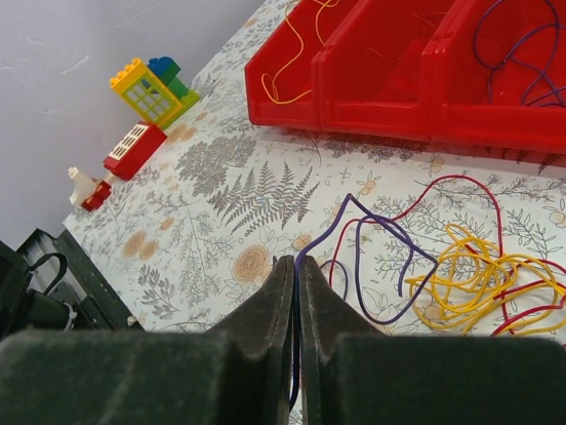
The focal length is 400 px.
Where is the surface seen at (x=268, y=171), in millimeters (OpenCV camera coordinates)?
(-16, -46, 460)

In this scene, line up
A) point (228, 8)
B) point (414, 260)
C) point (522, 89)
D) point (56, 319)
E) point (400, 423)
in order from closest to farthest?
1. point (400, 423)
2. point (414, 260)
3. point (522, 89)
4. point (56, 319)
5. point (228, 8)

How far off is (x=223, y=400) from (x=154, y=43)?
0.847m

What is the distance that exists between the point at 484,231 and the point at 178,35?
2.361 feet

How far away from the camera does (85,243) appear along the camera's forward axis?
1.989ft

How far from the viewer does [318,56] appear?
0.380 meters

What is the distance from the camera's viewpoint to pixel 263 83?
0.459m

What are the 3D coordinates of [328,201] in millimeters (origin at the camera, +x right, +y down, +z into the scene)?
(43, -10, 378)

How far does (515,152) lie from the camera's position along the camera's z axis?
29.8 centimetres

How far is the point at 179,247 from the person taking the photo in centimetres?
46.6

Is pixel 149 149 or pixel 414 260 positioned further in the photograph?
pixel 149 149

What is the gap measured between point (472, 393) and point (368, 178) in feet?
1.136

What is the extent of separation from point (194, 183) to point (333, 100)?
0.233 metres

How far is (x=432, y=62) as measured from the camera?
29.5 cm

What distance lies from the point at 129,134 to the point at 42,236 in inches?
9.59

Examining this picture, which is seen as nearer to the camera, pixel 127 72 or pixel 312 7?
pixel 312 7

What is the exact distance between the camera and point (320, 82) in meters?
0.384

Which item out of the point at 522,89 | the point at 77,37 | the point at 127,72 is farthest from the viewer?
the point at 77,37

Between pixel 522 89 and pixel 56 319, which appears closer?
pixel 522 89

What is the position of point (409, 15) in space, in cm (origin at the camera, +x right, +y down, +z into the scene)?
(13.7, -21.2, 42.7)

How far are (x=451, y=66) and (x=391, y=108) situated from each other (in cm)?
5.7

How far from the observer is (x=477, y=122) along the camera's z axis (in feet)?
0.932

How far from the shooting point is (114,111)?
75.9cm
